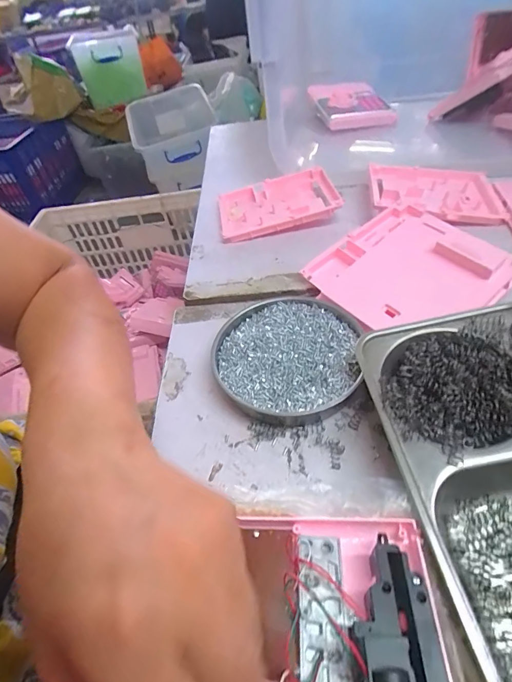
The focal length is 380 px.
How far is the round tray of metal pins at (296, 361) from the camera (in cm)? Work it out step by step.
Edges: (212, 371), (361, 372)
True span ≈ 13.7 cm
Apparent span = √((361 - 212)² + (372 - 371)²) = 149 px
Distance = focal length × true span / apparent span = 380 × 13.7 / 149 = 34.9 cm
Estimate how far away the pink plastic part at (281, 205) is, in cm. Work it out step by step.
Edges: (219, 219), (337, 190)
True span ≈ 17.0 cm
Apparent span = √((337 - 219)² + (219 - 190)²) = 122 px
Distance = focal length × true span / apparent span = 380 × 17.0 / 122 = 53.0 cm
